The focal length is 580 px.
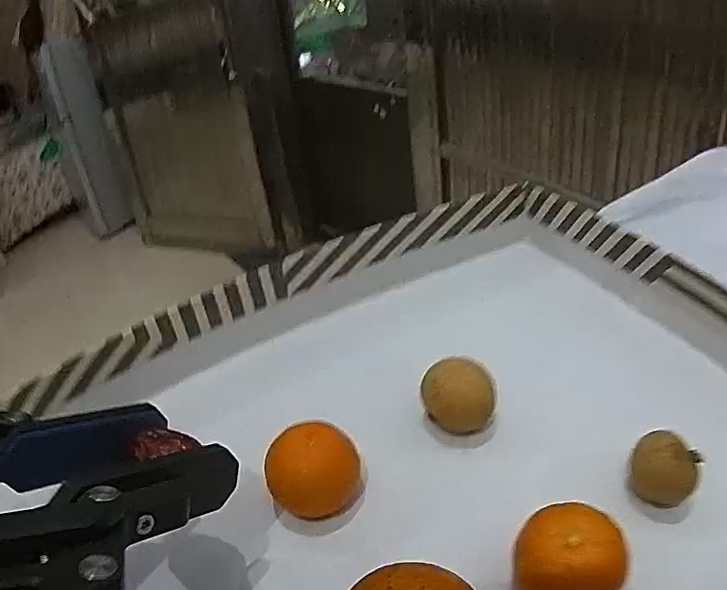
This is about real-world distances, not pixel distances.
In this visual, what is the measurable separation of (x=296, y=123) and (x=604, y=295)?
1.761 m

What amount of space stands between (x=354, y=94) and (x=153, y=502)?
155.1 centimetres

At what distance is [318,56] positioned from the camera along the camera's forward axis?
5.883 ft

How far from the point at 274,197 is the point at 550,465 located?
1.859 m

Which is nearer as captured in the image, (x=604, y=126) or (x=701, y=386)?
(x=701, y=386)

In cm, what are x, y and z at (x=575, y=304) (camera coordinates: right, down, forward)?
(10.3, 0.1, 27.3)

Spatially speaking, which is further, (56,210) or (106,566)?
(56,210)

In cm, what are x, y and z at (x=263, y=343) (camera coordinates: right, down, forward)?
(-4.7, 2.2, 27.2)

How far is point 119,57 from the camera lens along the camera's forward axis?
1.978m

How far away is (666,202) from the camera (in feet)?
1.279

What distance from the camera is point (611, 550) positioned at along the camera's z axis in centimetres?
13.1

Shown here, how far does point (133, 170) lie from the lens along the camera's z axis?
229.2 centimetres

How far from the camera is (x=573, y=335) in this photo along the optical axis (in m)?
0.252

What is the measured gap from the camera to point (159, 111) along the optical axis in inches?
79.52

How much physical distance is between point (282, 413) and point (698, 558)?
0.166 metres

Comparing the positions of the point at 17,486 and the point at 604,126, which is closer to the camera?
the point at 17,486

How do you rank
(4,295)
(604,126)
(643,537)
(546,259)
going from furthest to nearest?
1. (4,295)
2. (604,126)
3. (546,259)
4. (643,537)

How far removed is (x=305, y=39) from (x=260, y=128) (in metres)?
0.331

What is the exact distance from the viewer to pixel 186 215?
2247 millimetres

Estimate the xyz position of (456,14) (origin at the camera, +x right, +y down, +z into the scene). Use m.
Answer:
(0.151, -0.523, 0.961)

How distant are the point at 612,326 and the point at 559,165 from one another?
730 mm

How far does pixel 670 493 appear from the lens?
15.9 centimetres

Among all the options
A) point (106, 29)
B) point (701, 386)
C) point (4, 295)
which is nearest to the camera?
point (701, 386)
